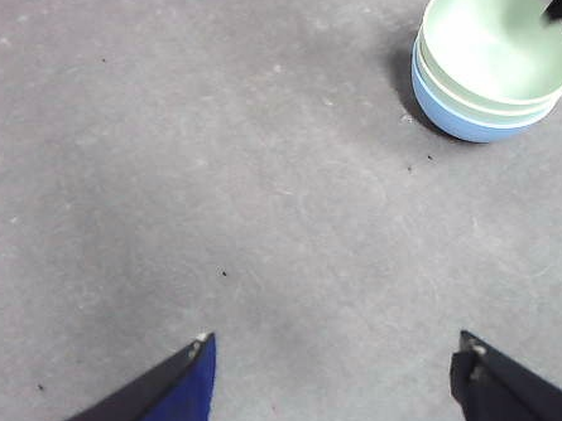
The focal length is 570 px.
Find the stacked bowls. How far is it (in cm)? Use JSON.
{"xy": [493, 59], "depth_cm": 54.7}
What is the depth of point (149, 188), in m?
0.472
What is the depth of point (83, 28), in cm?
53.9
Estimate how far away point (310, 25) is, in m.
0.583
